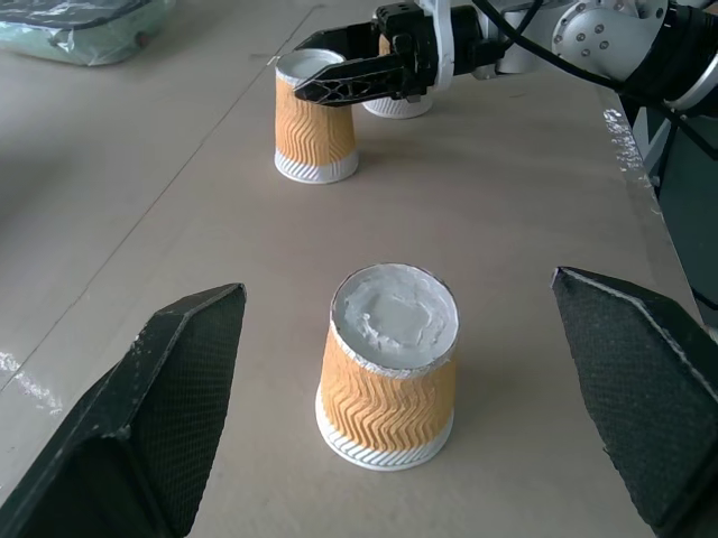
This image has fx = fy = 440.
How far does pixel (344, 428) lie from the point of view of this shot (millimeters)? ~202 mm
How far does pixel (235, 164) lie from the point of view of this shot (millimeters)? ~370 mm
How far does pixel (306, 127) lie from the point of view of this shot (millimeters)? ~322 mm
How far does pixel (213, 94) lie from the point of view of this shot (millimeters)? ~445 mm
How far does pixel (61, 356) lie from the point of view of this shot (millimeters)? ~249 mm
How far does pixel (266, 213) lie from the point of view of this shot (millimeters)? ~328 mm
